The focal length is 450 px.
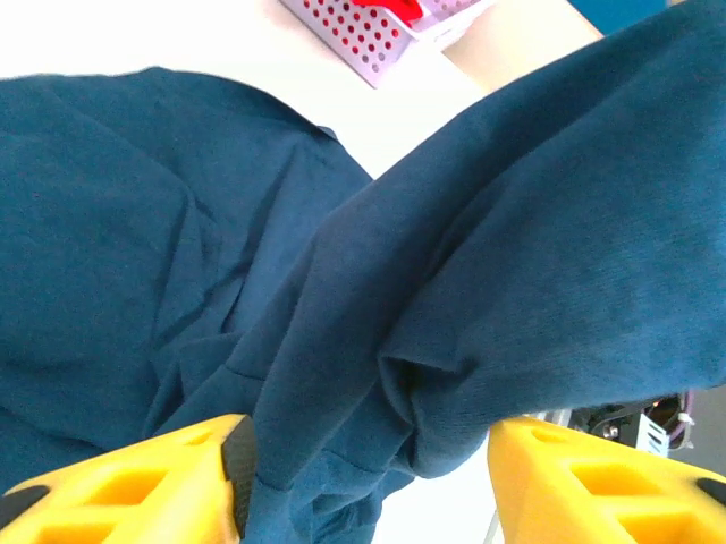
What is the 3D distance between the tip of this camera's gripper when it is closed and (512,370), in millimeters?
32

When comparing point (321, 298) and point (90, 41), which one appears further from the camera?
point (90, 41)

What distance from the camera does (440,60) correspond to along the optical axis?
599mm

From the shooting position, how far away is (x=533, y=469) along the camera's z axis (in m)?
0.071

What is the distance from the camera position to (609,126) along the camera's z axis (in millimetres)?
77

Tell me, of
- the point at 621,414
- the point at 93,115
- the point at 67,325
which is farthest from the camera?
the point at 621,414

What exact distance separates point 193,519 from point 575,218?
0.079m

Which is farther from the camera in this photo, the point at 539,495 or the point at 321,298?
the point at 321,298

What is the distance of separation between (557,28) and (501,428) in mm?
651

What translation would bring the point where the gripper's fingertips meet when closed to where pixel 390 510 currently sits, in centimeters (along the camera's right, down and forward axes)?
(1.6, 12.4, 20.1)

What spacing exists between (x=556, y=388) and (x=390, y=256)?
0.146 ft

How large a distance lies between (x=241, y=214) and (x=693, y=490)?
1.045 ft

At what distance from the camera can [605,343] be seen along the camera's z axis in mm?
78

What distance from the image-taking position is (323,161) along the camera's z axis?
40.3 centimetres

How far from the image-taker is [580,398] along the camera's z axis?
8.3cm

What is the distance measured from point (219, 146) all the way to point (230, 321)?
0.157 m

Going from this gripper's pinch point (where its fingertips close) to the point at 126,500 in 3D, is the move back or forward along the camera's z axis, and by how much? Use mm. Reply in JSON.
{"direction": "back", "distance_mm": 22}

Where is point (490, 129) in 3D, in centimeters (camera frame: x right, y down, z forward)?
(2.6, -2.9, 9.3)

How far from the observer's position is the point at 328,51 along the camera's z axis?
1.630 ft

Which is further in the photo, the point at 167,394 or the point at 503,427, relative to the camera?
the point at 167,394

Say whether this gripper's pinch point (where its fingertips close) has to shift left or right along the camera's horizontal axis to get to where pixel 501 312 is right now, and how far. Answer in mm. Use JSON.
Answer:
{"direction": "right", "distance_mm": 25}

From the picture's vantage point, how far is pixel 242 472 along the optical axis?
0.087 meters

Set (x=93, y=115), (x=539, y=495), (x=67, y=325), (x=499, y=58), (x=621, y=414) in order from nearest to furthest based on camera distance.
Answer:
1. (x=539, y=495)
2. (x=67, y=325)
3. (x=93, y=115)
4. (x=621, y=414)
5. (x=499, y=58)

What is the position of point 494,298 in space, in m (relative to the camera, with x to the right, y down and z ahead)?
(0.026, 0.005, 0.088)

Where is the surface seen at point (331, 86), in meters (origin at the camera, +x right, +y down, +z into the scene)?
(-0.034, -0.196, 0.472)

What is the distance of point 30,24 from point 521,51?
0.566 metres

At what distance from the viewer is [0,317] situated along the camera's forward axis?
8.65 inches
